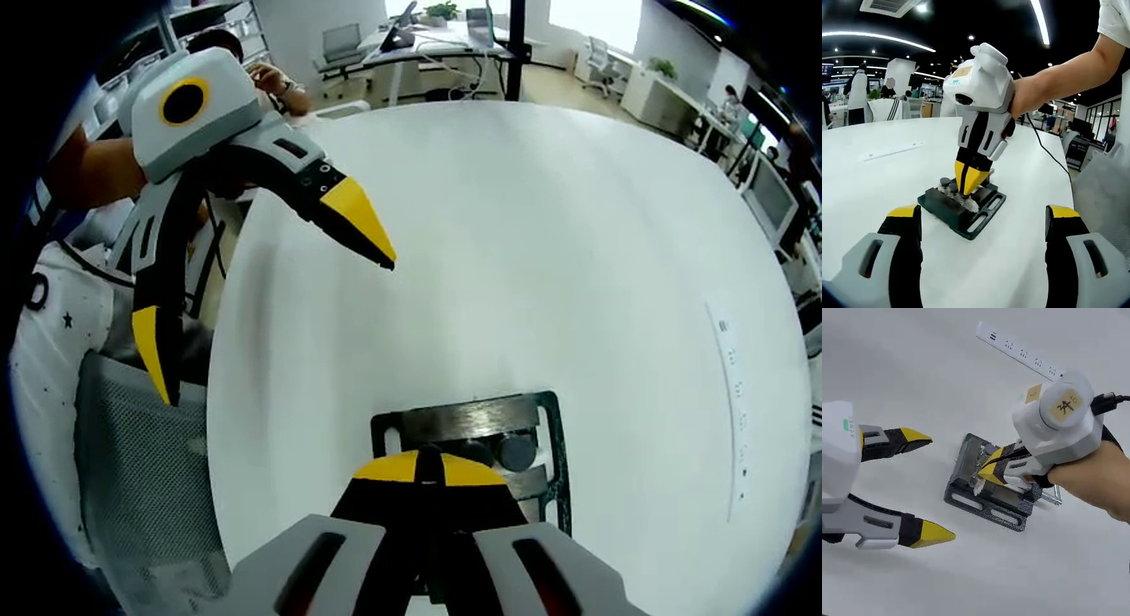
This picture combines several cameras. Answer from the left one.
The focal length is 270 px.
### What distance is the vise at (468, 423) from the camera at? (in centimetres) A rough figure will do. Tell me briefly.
Around 15 centimeters.

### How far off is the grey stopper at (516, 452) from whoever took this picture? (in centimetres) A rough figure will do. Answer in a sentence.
Its depth is about 12 centimeters.

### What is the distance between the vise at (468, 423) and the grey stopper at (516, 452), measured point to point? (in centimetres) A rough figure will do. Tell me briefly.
About 4 centimeters.

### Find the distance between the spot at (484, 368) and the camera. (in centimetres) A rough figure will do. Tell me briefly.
Maybe 20 centimeters.

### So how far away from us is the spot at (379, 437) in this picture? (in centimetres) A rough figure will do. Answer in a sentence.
It's 18 centimeters away.

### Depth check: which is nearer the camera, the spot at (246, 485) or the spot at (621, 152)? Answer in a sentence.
The closer one is the spot at (246, 485).

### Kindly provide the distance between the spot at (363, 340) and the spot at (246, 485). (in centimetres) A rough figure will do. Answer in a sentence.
It comes to 18 centimeters.

